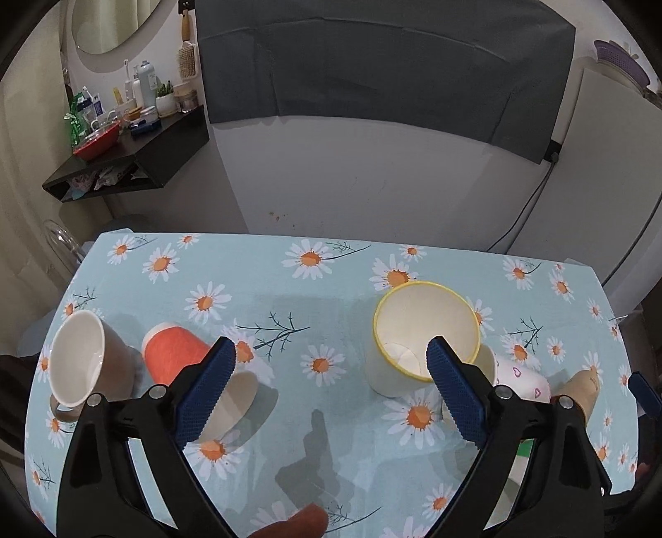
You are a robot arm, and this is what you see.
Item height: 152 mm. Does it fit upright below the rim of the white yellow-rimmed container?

No

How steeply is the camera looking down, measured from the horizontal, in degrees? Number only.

50

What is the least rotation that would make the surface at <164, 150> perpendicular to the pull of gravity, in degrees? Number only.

88

